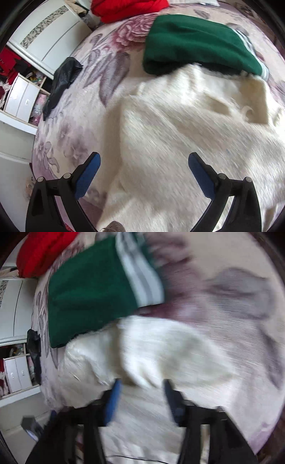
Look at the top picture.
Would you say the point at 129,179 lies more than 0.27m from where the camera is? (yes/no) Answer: no
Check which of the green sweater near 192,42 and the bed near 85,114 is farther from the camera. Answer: the bed
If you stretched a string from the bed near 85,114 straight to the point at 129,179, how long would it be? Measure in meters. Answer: about 0.233m
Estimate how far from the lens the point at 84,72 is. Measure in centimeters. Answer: about 39.1cm
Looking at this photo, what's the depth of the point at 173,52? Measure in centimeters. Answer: about 16.3cm
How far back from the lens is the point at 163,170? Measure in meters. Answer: about 0.129m
